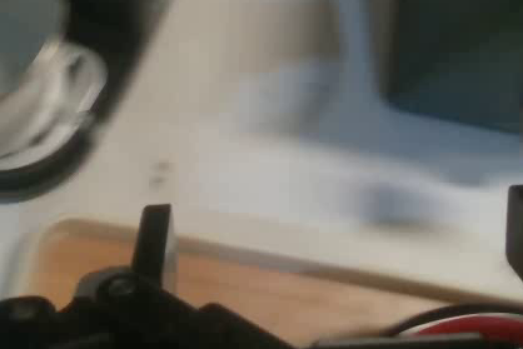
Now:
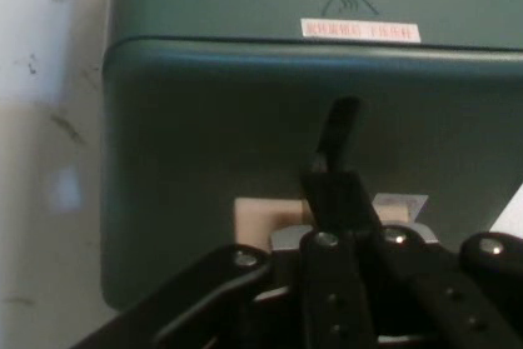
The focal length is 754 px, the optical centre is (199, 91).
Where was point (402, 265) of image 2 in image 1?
out of view
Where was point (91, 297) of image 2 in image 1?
[370, 94]
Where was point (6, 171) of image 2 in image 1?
out of view
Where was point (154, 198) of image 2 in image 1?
[494, 53]
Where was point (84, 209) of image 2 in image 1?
[368, 22]
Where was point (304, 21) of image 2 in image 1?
out of view
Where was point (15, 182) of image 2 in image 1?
out of view
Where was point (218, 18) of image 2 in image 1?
out of view
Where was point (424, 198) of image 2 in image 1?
out of view
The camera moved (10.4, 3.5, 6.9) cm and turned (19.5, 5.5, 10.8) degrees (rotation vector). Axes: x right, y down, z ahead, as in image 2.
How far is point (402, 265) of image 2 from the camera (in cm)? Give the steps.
Same point in image 1: out of view, so can't triangulate
Depth ≈ 13.1 cm
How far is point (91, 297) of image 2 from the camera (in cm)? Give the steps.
Same point in image 1: (370, 94)
Lens distortion: small
Without the rotation = (370, 94) rotated by (-19.5, -5.5, -10.8) degrees = (325, 330)
Disparity in x = 325 - 91 = 234 px
Pixels from centre = 325 - 199 = 126 px
Depth = (focal length × move right - pixels from centre × move ahead) / disparity = (754 × 10.4 - 126 × 6.9) / 234 = (7841.6 - 869.4) / 234 = 6972.2 / 234 = 29.8 cm
